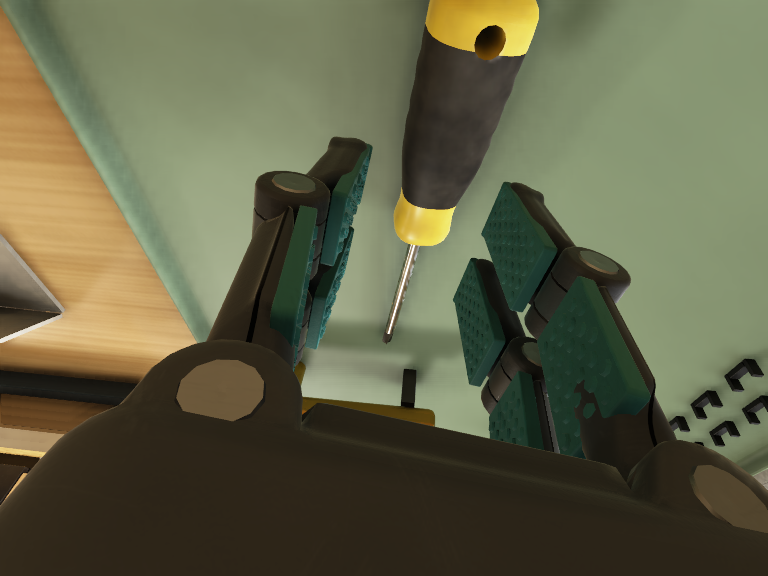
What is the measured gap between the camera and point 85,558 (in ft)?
0.082

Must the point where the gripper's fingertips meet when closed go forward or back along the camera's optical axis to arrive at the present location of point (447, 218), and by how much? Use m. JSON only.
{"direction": "forward", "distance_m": 0.044}

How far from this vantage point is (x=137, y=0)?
14.3 cm

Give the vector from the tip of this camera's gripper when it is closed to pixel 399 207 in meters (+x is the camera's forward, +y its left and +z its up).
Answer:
(0.048, 0.004, 0.025)

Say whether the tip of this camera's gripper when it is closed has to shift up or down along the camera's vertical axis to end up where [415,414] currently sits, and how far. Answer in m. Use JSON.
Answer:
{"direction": "down", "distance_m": 0.100}

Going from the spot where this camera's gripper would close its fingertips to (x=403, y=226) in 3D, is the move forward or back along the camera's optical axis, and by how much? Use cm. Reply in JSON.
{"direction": "forward", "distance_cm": 4.7}

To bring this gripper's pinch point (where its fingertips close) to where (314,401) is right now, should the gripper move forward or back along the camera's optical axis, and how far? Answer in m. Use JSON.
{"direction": "forward", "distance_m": 0.156}

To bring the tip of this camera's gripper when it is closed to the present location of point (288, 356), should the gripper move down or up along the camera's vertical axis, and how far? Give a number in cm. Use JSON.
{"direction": "down", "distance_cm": 2.1}

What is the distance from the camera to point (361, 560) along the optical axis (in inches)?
1.12

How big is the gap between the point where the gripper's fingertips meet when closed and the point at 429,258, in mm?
90

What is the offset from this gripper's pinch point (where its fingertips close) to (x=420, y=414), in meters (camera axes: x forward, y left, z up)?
(0.149, -0.015, -0.100)

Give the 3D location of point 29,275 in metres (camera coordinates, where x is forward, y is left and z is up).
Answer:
(0.268, 0.241, 0.009)

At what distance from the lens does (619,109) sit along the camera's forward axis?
15.2 centimetres

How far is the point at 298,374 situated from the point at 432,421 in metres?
0.106

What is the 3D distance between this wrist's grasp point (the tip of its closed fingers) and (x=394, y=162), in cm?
6.7

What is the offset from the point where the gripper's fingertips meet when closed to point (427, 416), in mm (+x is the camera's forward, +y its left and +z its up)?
(148, -20, -101)

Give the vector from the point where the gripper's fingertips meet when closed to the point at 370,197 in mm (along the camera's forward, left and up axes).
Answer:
(64, 17, 33)

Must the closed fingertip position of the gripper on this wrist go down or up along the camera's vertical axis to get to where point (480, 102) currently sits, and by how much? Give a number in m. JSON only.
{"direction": "up", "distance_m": 0.048}
